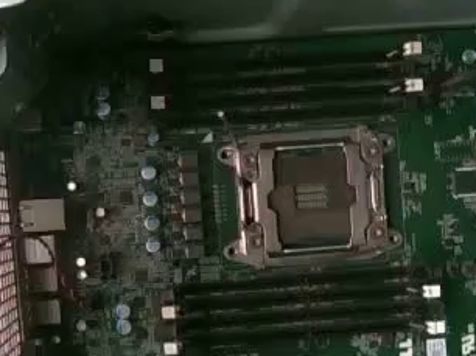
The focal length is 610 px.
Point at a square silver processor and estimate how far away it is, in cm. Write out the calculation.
Location: (313, 204)
Edges: (239, 202), (383, 190)
Apparent size = √((383 - 239)² + (202 - 190)²) = 144 px
Real size ≈ 8.3 cm
Distance from the camera = focal length × real size / apparent size = 610 × 8.3 / 144 = 35.2 cm
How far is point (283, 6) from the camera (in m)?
0.306
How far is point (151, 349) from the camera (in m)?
0.355
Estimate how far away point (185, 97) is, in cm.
35.1
